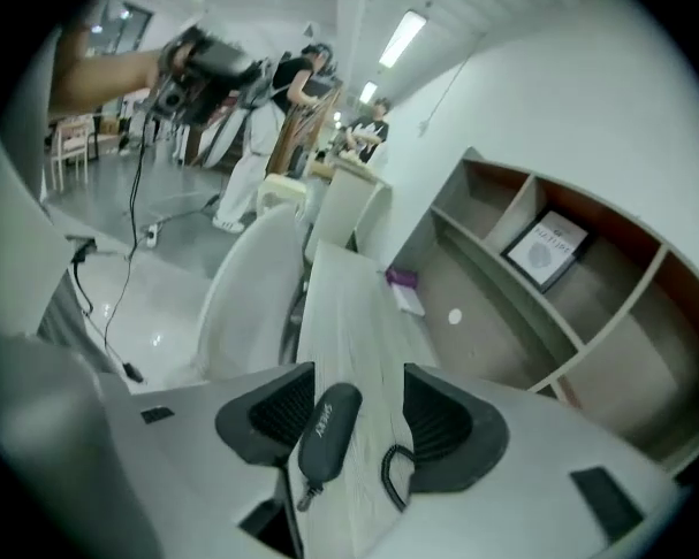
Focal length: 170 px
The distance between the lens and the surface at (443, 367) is 473 mm.
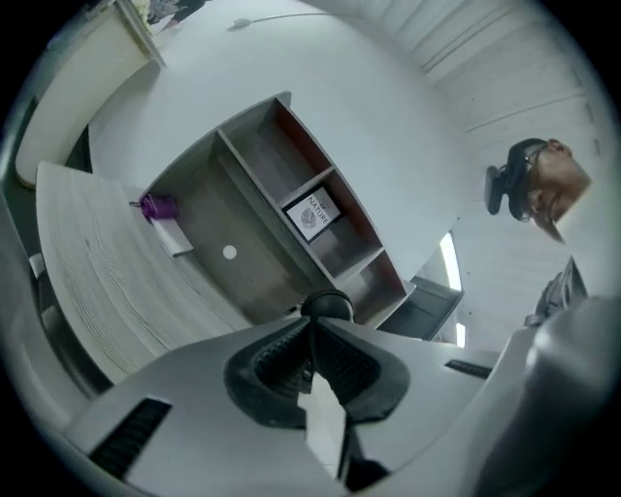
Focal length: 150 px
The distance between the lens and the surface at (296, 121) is 367 mm.
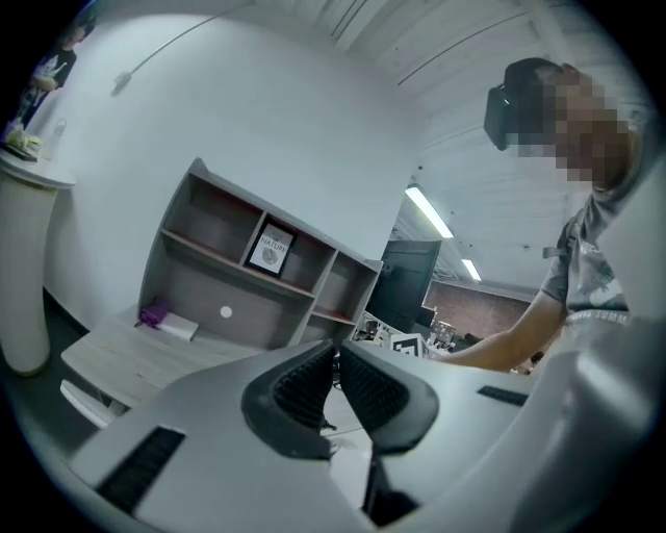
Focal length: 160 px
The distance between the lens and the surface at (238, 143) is 510 mm.
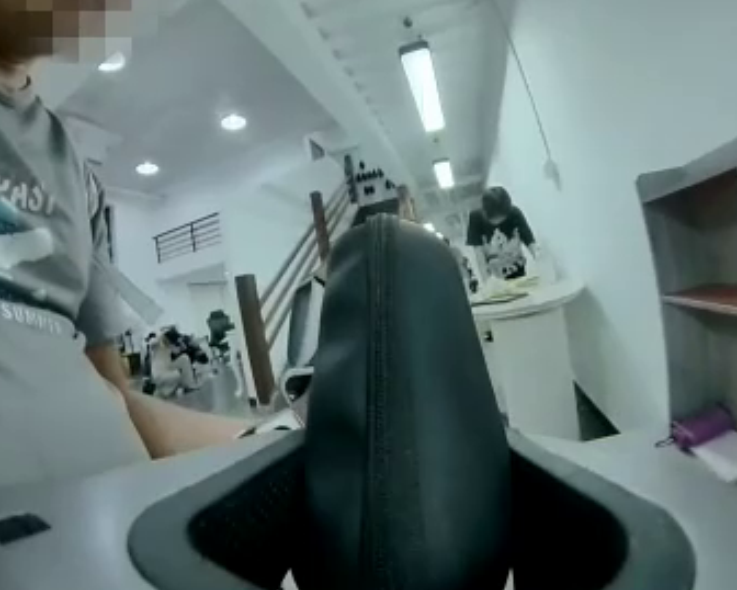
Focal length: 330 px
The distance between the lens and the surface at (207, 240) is 5624 mm.
